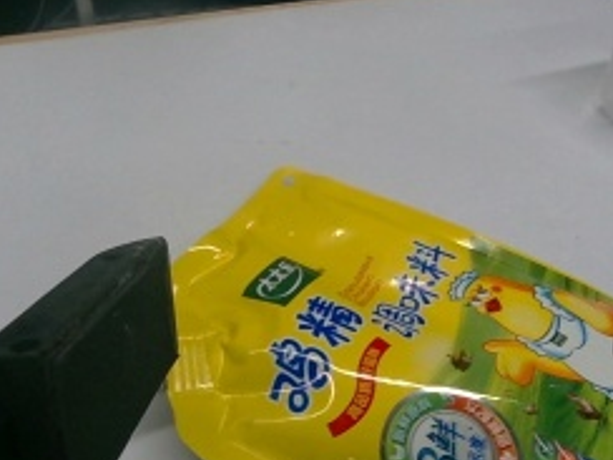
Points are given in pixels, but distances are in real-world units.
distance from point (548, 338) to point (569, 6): 0.452m
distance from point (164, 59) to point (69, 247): 0.187m
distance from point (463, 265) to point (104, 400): 0.182m
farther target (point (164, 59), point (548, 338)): Point (164, 59)
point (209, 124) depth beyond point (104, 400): 0.255m
